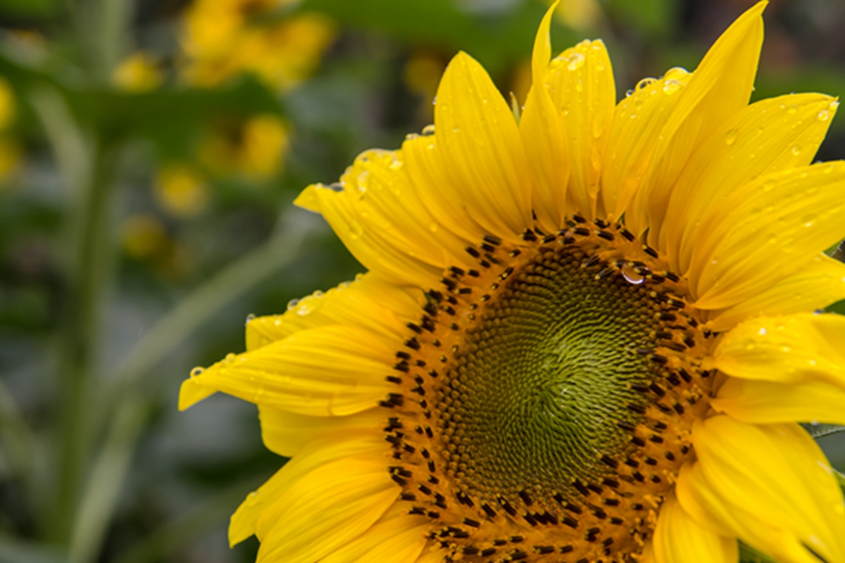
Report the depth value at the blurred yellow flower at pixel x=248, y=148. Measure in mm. around 1156 mm
